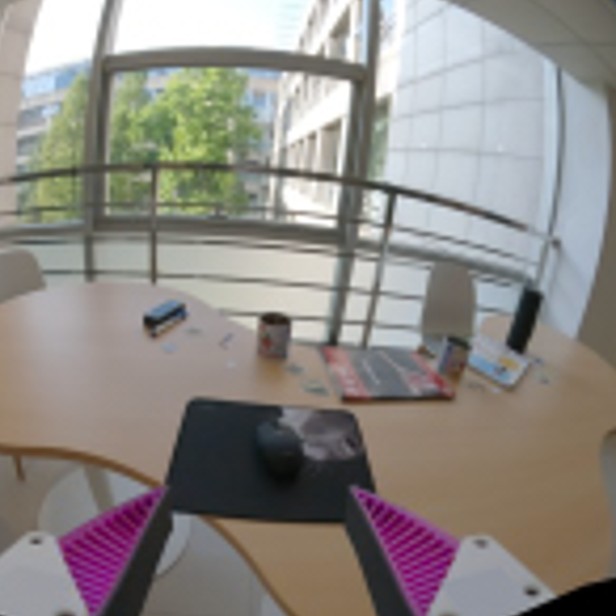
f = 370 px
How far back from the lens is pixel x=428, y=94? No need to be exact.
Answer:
157 in
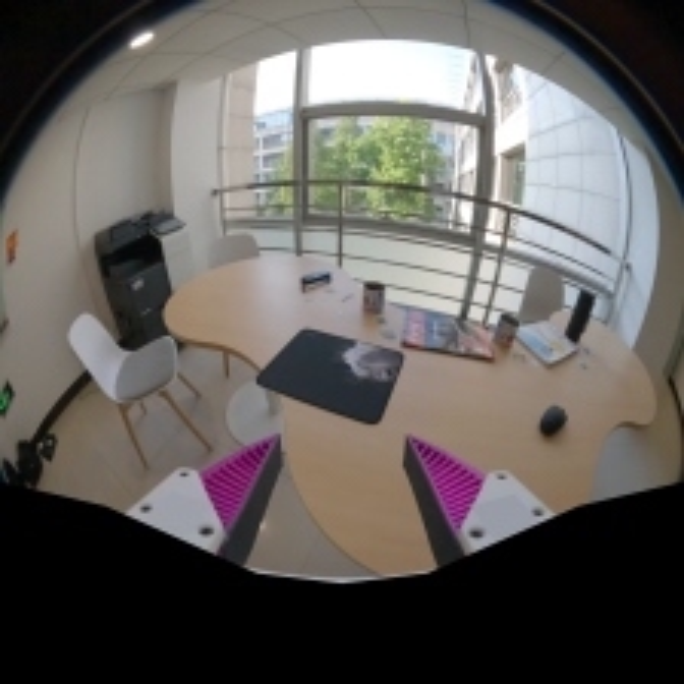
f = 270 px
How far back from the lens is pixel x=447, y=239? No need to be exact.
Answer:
74 in
